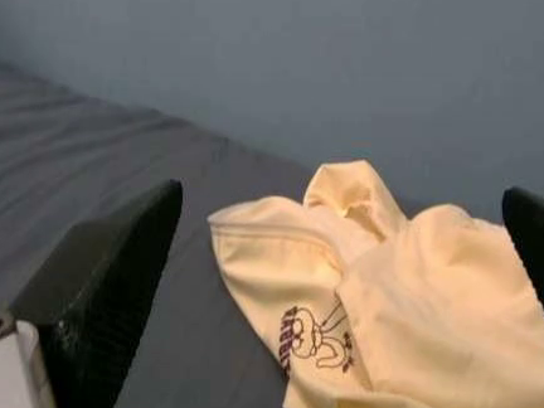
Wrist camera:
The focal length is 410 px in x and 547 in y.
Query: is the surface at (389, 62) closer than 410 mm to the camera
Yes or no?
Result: No
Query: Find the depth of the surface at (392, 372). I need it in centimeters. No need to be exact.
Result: Roughly 33 cm
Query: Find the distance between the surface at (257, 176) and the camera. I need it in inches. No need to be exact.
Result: Roughly 27 in
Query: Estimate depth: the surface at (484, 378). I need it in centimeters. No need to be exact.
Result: Roughly 31 cm
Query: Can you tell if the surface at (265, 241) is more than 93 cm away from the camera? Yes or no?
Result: No
